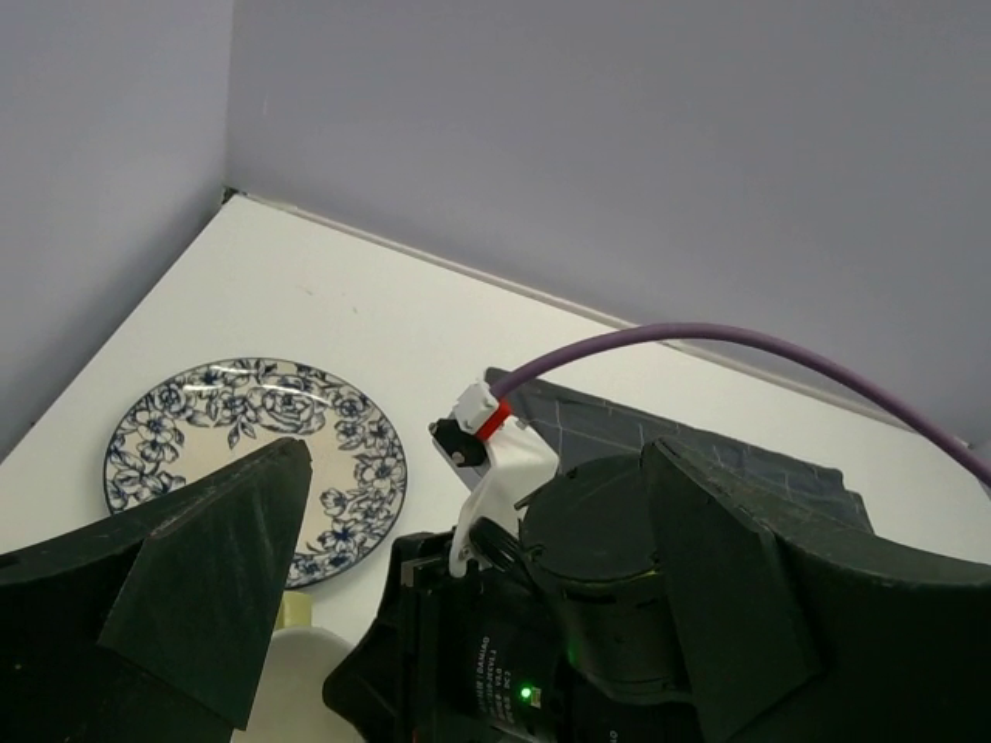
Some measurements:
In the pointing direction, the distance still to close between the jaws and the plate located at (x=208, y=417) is 20.5 cm.
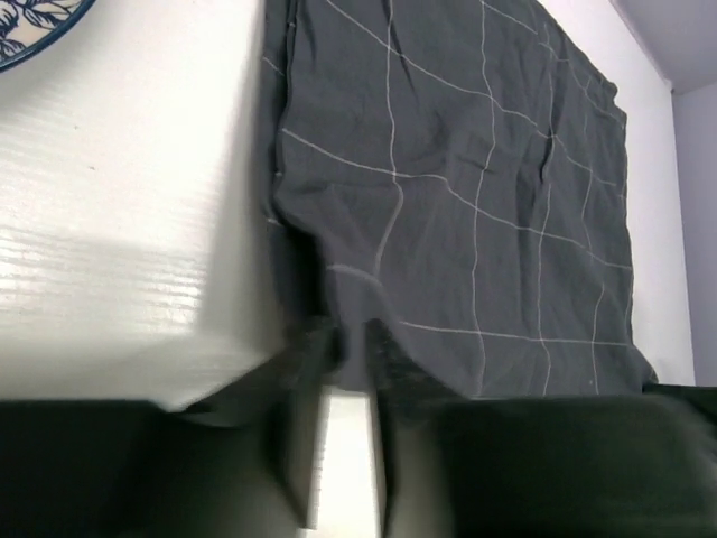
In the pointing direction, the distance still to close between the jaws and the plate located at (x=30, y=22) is 6.7 cm.
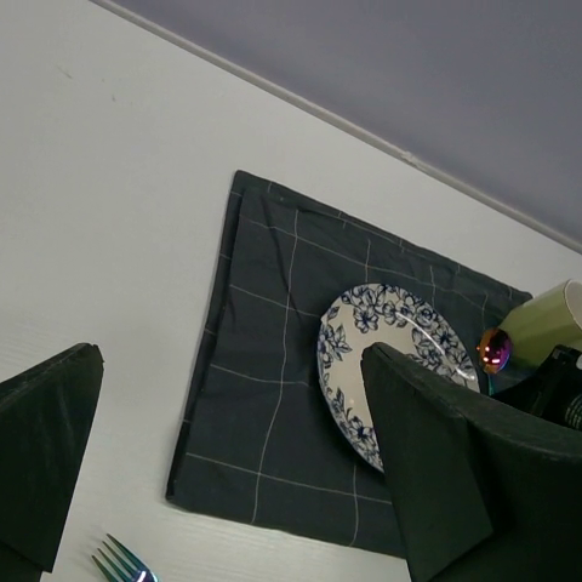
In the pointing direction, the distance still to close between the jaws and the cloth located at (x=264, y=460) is 6.7 cm.
